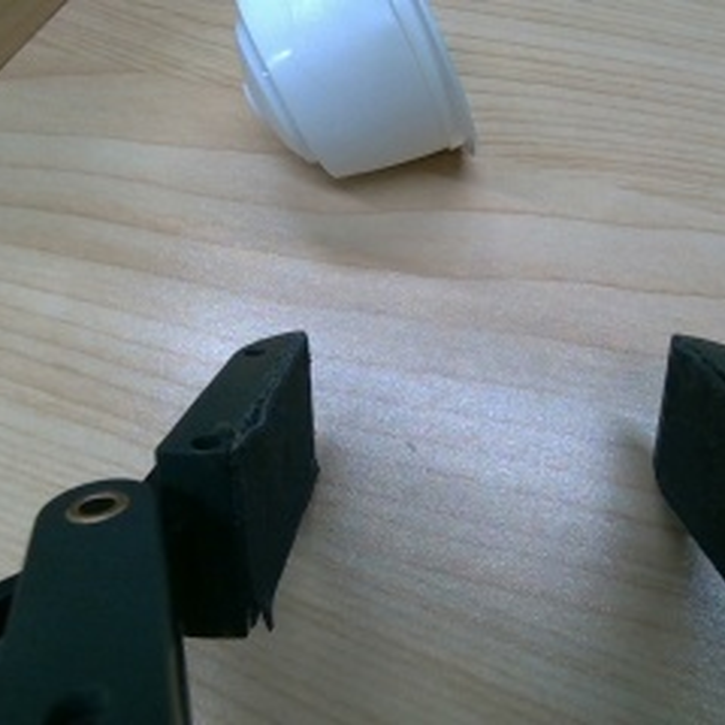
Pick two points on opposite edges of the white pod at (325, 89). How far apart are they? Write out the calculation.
Physical span ≈ 4.1 cm
Endpoints: (246, 89), (463, 89)
Span in pixels = 463 - 246 = 217 px
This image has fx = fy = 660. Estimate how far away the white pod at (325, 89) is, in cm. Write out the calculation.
Distance = focal length · physical span / span in pixels = 660 · 4.1 / 217 = 12.5 cm
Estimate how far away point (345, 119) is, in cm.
11.9
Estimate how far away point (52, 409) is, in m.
0.113
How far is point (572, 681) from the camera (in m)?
0.093
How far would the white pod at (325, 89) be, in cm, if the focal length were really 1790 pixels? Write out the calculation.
Distance = focal length · physical span / span in pixels = 1790 · 4.1 / 217 = 33.8 cm
